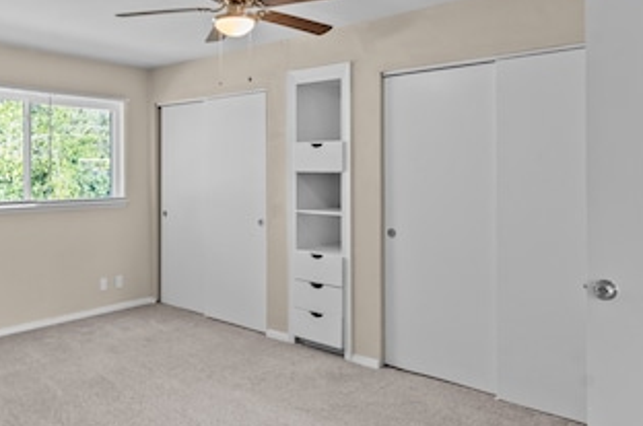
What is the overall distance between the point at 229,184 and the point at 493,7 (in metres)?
2.50

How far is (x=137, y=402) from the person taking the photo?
321 cm

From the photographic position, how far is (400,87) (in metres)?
3.87

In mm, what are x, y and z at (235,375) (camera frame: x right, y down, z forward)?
(-570, 1037, 3718)

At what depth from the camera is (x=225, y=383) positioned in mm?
3567

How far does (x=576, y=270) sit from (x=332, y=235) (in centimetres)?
188

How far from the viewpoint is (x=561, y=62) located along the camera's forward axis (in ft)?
10.6

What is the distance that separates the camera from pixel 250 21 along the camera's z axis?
281 cm

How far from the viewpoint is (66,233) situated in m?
4.76

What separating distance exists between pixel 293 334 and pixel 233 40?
91.0 inches

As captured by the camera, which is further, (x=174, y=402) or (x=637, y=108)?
(x=174, y=402)

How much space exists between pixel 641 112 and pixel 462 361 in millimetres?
2056

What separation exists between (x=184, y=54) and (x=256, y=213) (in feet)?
4.93

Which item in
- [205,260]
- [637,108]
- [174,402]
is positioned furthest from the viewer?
[205,260]

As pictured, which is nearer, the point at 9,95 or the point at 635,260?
the point at 635,260

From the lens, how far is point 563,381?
10.9ft

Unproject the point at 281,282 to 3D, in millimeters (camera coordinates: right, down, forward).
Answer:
(-345, 544, 4583)

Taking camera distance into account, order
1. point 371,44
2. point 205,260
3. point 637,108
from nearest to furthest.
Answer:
point 637,108, point 371,44, point 205,260

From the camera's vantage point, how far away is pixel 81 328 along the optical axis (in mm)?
4592

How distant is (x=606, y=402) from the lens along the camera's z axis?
7.39 ft

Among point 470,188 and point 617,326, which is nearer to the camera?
point 617,326

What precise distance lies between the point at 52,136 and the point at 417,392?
350cm

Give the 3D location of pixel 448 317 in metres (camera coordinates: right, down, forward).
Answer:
(0.76, 0.65, 3.78)
